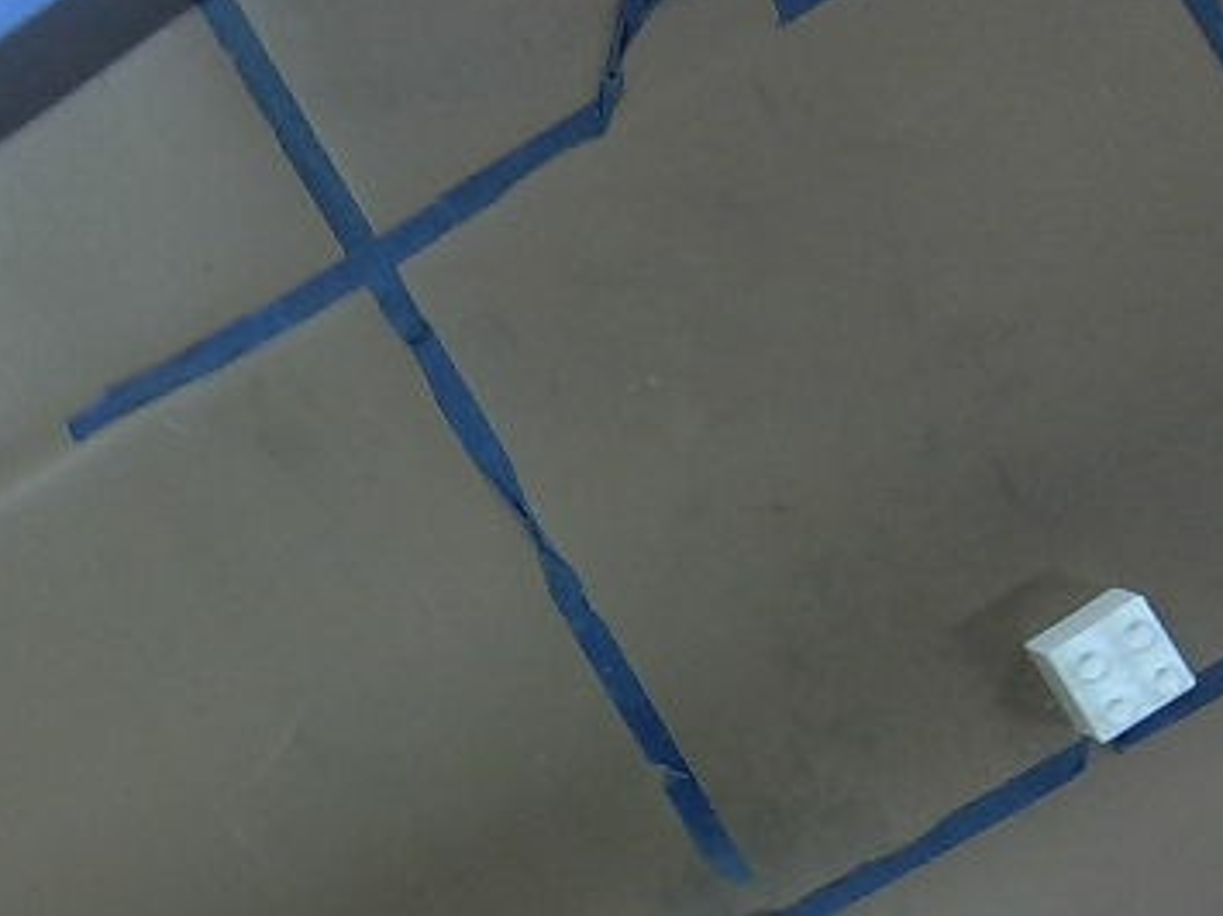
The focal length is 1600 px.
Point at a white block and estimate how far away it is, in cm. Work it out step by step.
Location: (1107, 659)
Endpoints: (1077, 609), (1145, 717)
Apparent span = sqrt((1145 - 1077)**2 + (717 - 609)**2) = 128 px
Real span ~ 3.6 cm
Distance from the camera = focal length * real span / apparent span = 1600 * 3.6 / 128 = 45.0 cm
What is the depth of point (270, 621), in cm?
47.8
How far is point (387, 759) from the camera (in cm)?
48.4
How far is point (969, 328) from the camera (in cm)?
46.7
